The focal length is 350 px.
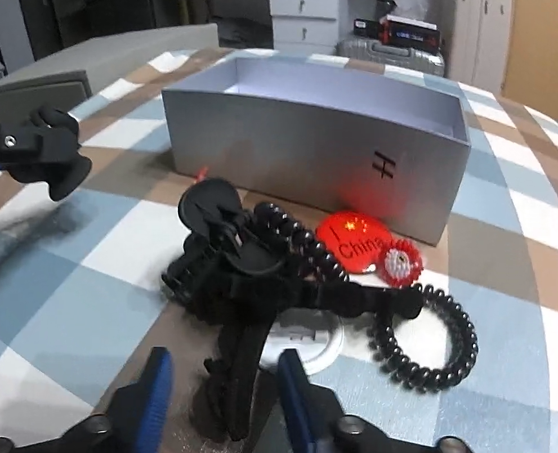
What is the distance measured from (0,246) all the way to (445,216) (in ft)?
0.92

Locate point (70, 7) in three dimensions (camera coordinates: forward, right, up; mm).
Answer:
(1730, -1333, 1589)

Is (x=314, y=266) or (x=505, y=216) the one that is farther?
(x=505, y=216)

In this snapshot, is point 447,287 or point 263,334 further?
point 447,287

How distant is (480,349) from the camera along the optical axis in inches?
5.29

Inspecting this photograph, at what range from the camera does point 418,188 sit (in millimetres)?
172

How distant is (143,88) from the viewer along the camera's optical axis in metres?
0.43

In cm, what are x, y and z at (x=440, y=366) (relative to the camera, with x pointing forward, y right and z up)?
(12.9, 7.2, -5.7)

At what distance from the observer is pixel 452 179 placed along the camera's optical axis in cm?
16.0

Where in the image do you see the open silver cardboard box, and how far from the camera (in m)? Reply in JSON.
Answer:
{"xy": [316, 158], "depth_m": 0.189}

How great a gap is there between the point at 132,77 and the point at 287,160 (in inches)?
15.56

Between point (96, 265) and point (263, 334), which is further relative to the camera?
point (96, 265)

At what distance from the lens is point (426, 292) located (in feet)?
0.50

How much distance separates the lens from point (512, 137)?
0.34 m

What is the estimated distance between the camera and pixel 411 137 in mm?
158

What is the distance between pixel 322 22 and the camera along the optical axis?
149.7 cm

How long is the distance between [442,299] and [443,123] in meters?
0.14

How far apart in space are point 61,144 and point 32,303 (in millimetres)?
86
